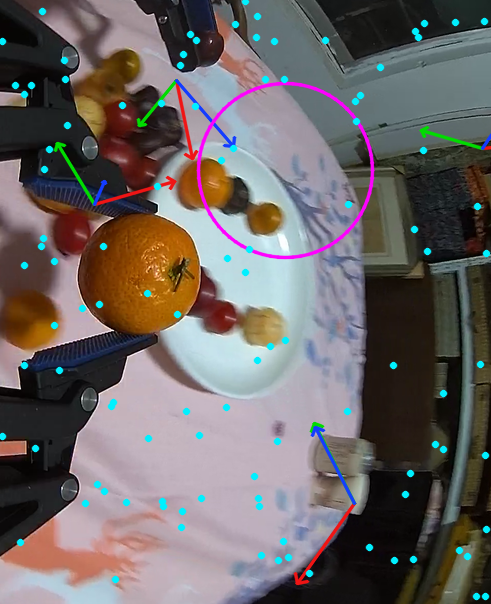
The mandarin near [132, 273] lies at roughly 9.5 cm from the camera.
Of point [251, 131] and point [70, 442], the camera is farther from point [251, 131].
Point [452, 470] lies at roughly 101.4 cm from the camera.
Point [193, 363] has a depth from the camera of 25.6 cm.
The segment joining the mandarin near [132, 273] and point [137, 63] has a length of 23.4 cm.
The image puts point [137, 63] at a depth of 20.4 cm.
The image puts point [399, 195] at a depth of 144.0 cm.
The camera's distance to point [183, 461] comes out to 25.7 cm.
